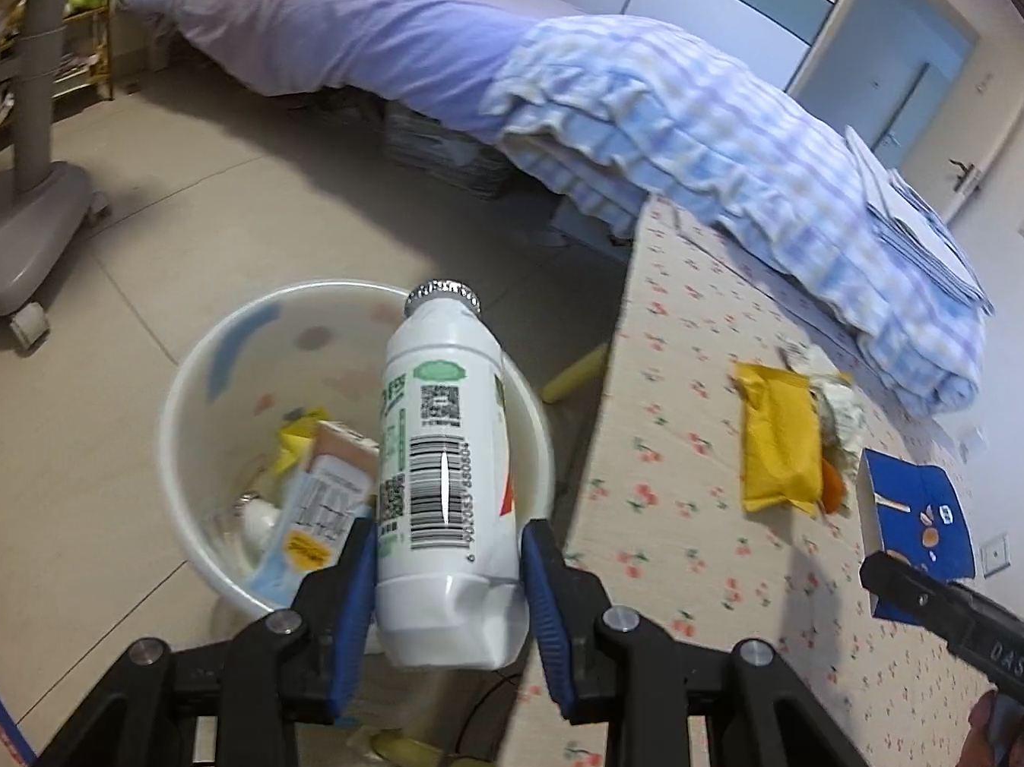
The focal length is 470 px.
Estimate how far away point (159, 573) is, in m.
0.400
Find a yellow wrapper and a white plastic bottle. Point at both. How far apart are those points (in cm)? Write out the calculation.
Yellow wrapper: pixel (783, 454), depth ≈ 23.9 cm
White plastic bottle: pixel (450, 601), depth ≈ 9.5 cm
Difference across the image ≈ 20.9 cm
Depth difference = 23.9 − 9.5 = 14.4 cm
Straight-line distance = √(difference across the image² + depth difference²) = √(20.9² + 14.4²) = 25.4 cm
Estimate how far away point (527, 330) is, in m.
0.723
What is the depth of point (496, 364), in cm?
13.2
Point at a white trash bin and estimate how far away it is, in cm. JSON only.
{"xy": [302, 348], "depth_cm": 26.7}
